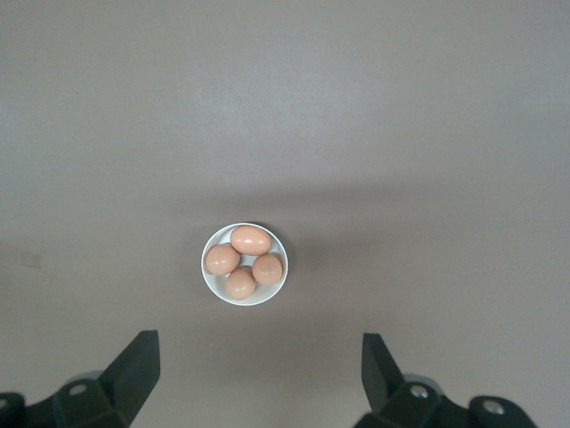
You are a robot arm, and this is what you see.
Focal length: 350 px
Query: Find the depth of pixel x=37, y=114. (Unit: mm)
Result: 479 mm
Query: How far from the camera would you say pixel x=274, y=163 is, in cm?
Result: 49.1 cm
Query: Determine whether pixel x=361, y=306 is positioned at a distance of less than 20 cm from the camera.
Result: No
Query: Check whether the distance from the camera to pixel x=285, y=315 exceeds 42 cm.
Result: Yes
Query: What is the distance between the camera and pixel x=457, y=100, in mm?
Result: 473 mm
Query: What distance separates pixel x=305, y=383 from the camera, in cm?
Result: 56.0 cm
